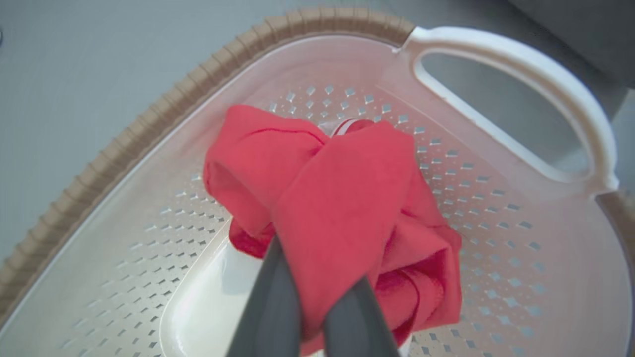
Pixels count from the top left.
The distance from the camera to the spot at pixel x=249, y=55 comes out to 0.119 m.
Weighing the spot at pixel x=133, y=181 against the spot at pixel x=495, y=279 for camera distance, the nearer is the spot at pixel x=133, y=181.
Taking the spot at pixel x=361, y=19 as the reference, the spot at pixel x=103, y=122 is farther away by 0.148 m.
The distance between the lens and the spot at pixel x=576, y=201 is 0.112 m.
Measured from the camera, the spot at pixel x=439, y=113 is 0.133 m away.
